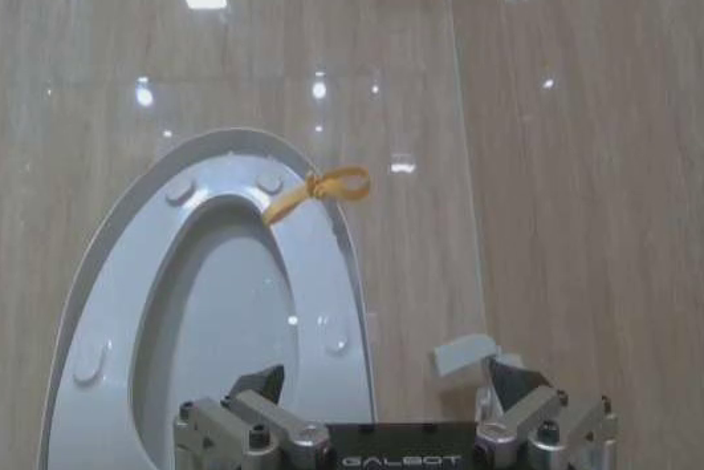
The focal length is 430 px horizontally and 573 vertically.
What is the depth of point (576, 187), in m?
0.55
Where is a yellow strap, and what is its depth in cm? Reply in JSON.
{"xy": [332, 185], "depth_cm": 60.4}
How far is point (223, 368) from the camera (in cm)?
57.0
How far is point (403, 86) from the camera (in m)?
0.98
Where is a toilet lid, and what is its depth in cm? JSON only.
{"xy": [192, 295], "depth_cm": 59.8}
